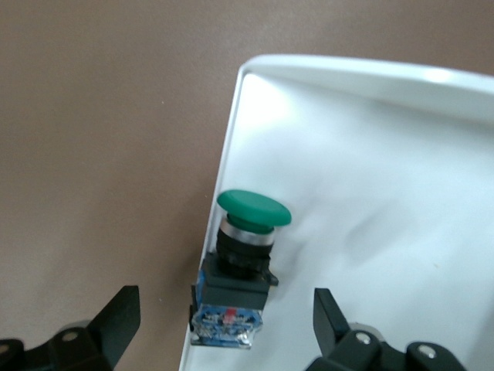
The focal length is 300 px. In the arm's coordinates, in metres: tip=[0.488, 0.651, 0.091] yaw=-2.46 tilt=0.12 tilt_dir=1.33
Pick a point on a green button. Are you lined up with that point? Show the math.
Green button: at (238, 267)
Spot straight below the gripper: (229, 295)
Error right in the image ≈ 0.005 m
Error up in the image ≈ 0.016 m
Image right, in the arm's axes = (cos(yaw), sin(yaw)) = (cos(-2.46), sin(-2.46)) = (-0.777, -0.630)
Image up, in the arm's axes = (-sin(yaw), cos(yaw)) = (0.630, -0.777)
Move = error right × image right + error up × image up = 0.005 × (-0.777, -0.630) + 0.016 × (0.630, -0.777) = (0.006, -0.016) m
New position = tip + move = (0.488, 0.651) + (0.006, -0.016) = (0.494, 0.635) m
Distance to move = √(0.006² + (-0.016)²) = 0.017 m
Lined up (within 0.02 m)? 0.017 < 0.02, so yes
